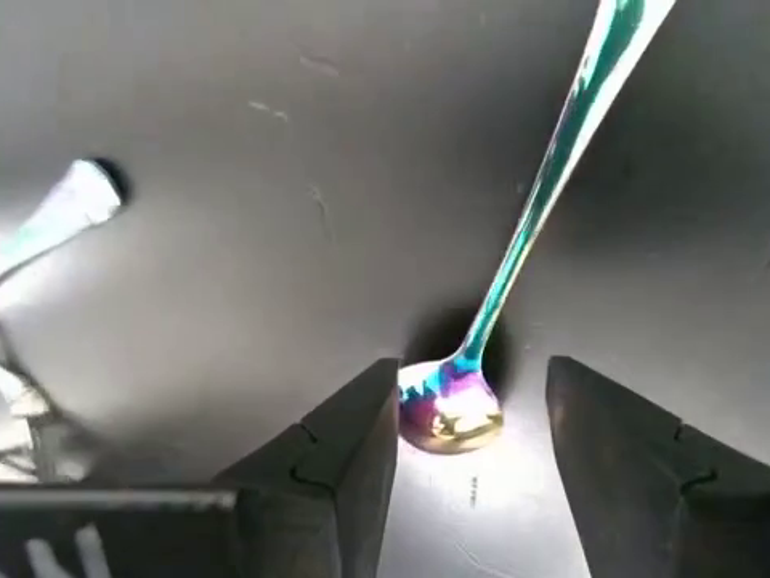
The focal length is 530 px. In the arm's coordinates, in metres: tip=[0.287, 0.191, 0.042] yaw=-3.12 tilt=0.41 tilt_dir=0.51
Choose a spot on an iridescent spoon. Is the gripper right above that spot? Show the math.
Iridescent spoon: at (534, 209)
Where the gripper would land: (512, 291)
Error right in the picture ~ 0.004 m
Error up in the picture ~ 0.024 m
Picture right, in the arm's axes = (cos(yaw), sin(yaw)) = (cos(-3.12), sin(-3.12)) = (-1.000, -0.022)
Picture up, in the arm's axes = (-sin(yaw), cos(yaw)) = (0.022, -1.000)
Move = error right * picture right + error up * picture up = 0.004 * (-1.000, -0.022) + 0.024 * (0.022, -1.000) = (-0.003, -0.024) m
Target = tip + move = (0.287, 0.191) + (-0.003, -0.024) = (0.284, 0.167) m
Distance to move = sqrt((-0.003)**2 + (-0.024)**2) = 0.024 m
Lined up (within 0.02 m)? 0.024 >= 0.02, so no
